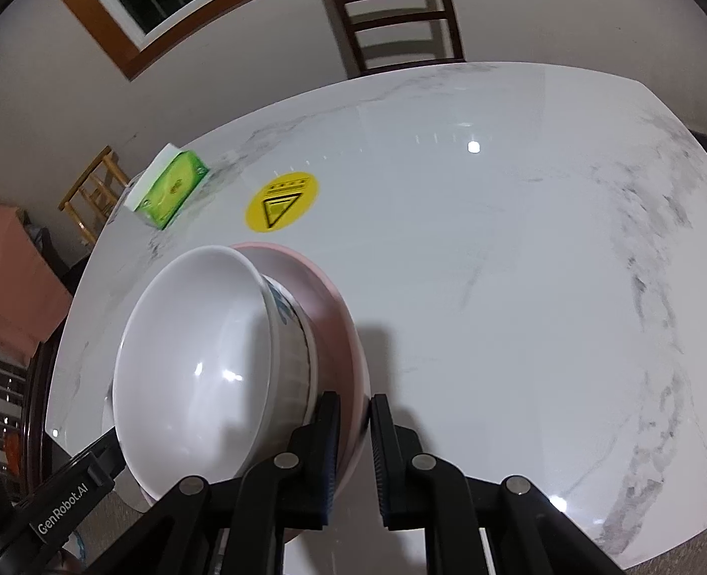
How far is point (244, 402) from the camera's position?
0.15 meters

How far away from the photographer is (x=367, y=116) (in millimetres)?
399

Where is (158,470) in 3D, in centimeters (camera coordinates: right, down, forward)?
(-9.3, 8.3, 10.4)

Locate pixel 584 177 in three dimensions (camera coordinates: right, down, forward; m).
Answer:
(0.243, -0.125, 0.245)

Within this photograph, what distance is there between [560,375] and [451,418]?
0.283 ft

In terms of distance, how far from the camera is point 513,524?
47mm

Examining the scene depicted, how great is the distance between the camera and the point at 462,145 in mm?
313

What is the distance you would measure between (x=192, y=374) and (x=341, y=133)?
1.196 ft

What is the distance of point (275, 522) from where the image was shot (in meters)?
0.05

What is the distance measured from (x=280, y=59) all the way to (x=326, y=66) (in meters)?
0.17

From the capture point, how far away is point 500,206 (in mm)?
258

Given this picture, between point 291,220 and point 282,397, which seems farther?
point 291,220

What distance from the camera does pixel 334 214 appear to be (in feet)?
1.03

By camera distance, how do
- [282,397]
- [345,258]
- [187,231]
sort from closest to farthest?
[282,397], [345,258], [187,231]

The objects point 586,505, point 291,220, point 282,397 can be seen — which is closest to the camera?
point 282,397

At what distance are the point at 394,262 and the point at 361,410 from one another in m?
0.17

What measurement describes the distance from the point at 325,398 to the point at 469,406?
0.420 ft

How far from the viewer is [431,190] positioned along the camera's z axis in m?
0.29

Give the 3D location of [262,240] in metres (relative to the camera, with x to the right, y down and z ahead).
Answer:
(-0.101, -0.054, 0.332)

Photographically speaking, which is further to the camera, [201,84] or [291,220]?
[201,84]

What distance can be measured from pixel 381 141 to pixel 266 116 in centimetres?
29.7

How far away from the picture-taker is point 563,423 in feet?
0.52

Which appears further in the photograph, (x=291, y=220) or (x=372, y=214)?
(x=291, y=220)
